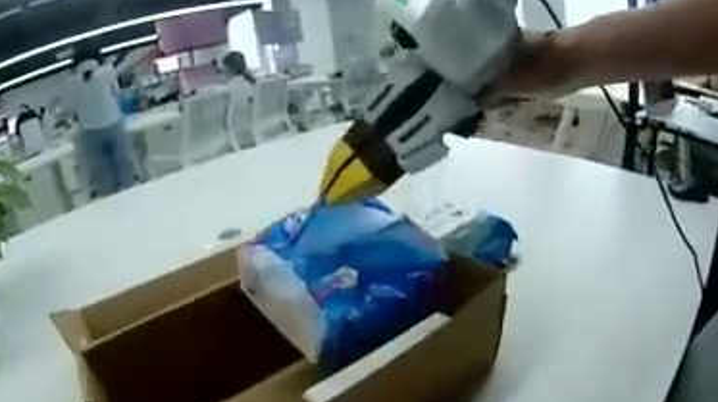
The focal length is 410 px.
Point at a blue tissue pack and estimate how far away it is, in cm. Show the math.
Location: (345, 274)
Edge pixels: (271, 319), (418, 228)
Span in pixels = sqrt((418 - 271)**2 + (319 - 228)**2) = 173 px
Physical span ~ 12.4 cm
Depth = focal length * physical span / span in pixels = 410 * 12.4 / 173 = 29.4 cm
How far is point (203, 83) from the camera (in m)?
3.141
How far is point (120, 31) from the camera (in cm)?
501.7
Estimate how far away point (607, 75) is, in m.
0.217
